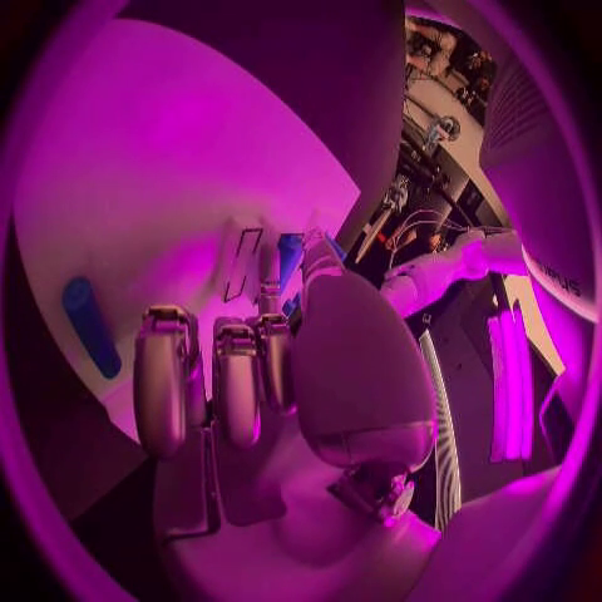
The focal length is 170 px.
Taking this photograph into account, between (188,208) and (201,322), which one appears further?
(201,322)

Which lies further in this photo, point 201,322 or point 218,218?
point 201,322

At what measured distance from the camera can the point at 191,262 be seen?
0.305 ft

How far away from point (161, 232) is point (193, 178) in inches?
1.05

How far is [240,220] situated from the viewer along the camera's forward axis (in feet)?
0.351

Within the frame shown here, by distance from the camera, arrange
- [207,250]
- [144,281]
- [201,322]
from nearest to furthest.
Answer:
[144,281]
[207,250]
[201,322]

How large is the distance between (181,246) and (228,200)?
3.5 cm

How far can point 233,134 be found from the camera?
6.5cm

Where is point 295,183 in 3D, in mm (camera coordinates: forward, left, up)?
(129, 1, 79)

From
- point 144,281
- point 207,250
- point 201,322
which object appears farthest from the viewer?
point 201,322

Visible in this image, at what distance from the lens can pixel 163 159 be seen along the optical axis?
47 millimetres

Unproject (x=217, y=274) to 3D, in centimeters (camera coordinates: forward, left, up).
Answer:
(12.1, 6.1, 1.6)

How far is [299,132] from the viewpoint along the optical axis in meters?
0.095

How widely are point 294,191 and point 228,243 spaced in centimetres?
6.9

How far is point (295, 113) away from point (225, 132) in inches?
1.98

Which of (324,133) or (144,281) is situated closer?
(144,281)

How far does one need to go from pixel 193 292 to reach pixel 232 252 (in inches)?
1.52

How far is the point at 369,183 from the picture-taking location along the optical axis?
0.309 meters

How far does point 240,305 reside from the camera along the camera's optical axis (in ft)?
0.582

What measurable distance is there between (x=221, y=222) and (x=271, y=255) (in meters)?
0.046

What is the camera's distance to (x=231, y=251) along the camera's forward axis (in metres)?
0.108

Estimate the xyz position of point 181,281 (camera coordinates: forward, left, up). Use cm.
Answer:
(9.4, 7.5, 1.0)

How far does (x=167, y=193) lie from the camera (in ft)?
0.188
